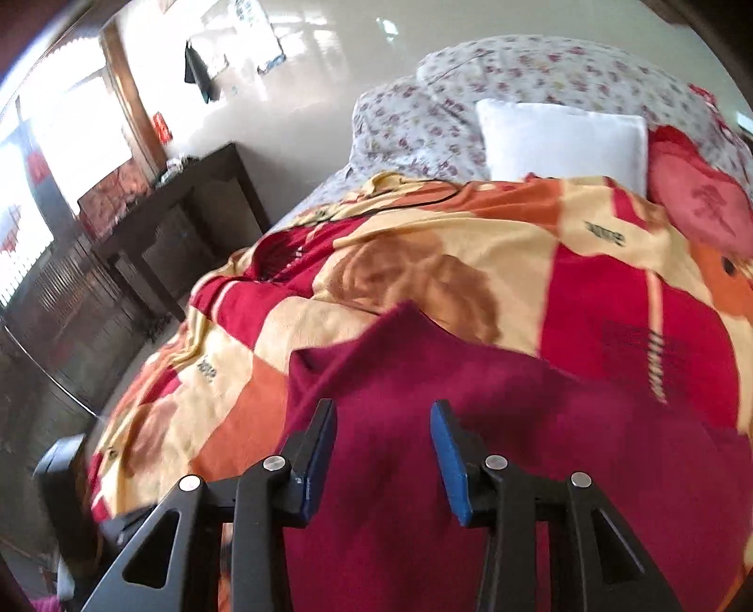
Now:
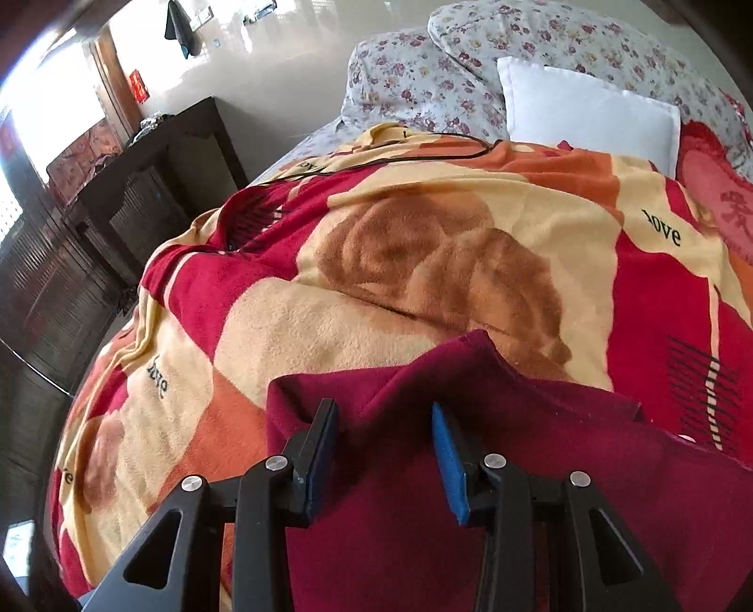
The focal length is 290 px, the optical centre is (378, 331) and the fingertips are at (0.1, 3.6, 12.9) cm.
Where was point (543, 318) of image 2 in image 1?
[482, 313]
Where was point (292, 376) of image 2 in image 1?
[307, 349]
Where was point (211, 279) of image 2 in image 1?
[251, 299]
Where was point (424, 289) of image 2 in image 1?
[396, 299]
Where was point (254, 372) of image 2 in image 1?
[283, 354]
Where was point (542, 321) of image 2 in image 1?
[480, 314]
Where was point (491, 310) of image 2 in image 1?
[442, 310]
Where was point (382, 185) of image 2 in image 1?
[369, 231]
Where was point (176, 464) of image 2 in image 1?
[219, 424]
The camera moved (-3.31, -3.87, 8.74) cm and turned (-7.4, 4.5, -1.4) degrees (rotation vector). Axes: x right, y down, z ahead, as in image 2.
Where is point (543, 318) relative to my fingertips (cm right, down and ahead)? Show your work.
In image 1: (482, 313)
Lens distortion: too large to triangulate
Estimated depth: about 16.9 cm
Right of the camera: about 10.9 cm
Down from the camera: about -0.8 cm
Offset = (right, down, depth) - fingertips = (10.9, -0.8, 16.9) - (0.1, 3.6, 12.9) = (10.8, -4.4, 4.0) cm
Would the fingertips close on that exact spot? no
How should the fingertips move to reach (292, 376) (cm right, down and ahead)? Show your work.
In image 1: (307, 349)
Lens distortion: small
With the camera's turn undone = (307, 349) rotated by (7.4, -4.5, 1.4) degrees = (282, 309)
Parallax in y = 309 - 376 = -67 px
Pixels from centre = 309 - 331 = -22 px
Depth = (focal length * move down - pixels from centre * move ahead) / parallax = (290 * (-3.87) - (-22) * 8.74) / (-67) = (-1122.3 - (-192.28)) / (-67) = -930.02 / (-67) = 13.9 cm
Right of the camera: about -4.3 cm
Down from the camera: about 2.3 cm
Offset = (right, down, depth) - fingertips = (-4.3, 2.3, 13.9) - (0.1, 3.6, 12.9) = (-4.4, -1.3, 1.0) cm
Would the fingertips close on that exact spot? maybe
